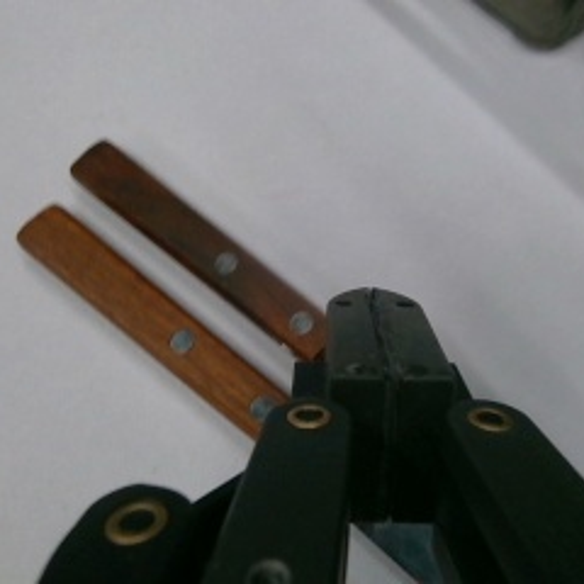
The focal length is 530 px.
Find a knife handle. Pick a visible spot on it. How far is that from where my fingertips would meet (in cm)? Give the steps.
Where the fingertips would meet: pixel (357, 323), depth: about 11.2 cm
Knife handle: pixel (59, 242), depth: about 14.4 cm
Forward = object depth - fingertip depth = 14.4 - 11.2 = 3.2 cm
Right of the fingertips: about -7.9 cm
Down from the fingertips: about -2.0 cm
Total distance = sqrt(forward^2 + right^2 + down^2) = sqrt(3.2^2 + (-7.9)^2 + (-2.0)^2) = 8.8 cm
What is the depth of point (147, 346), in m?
0.13
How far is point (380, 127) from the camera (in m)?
0.17
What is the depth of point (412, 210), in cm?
15.6
